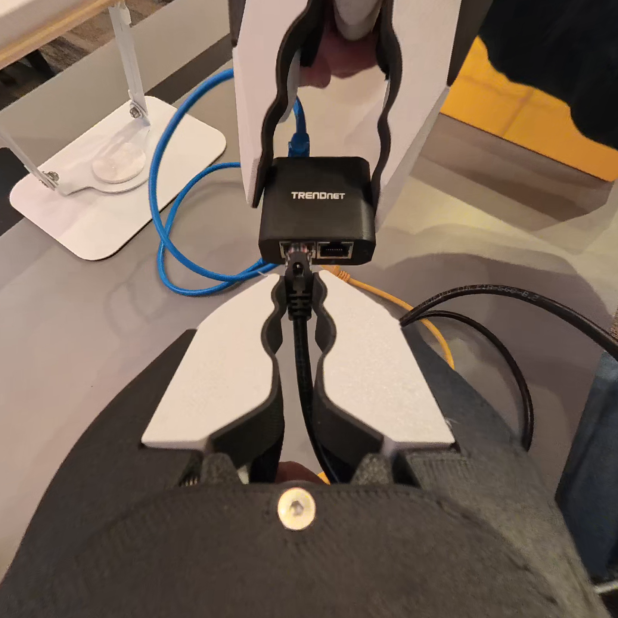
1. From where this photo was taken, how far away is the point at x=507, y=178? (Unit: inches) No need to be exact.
14in
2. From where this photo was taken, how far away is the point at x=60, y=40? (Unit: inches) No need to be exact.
61in
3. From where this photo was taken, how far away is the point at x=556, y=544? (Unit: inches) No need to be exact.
2in
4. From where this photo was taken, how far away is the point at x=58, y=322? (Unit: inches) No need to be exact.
11in
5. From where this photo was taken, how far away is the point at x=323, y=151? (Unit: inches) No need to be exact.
15in
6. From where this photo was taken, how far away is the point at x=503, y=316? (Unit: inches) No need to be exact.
12in
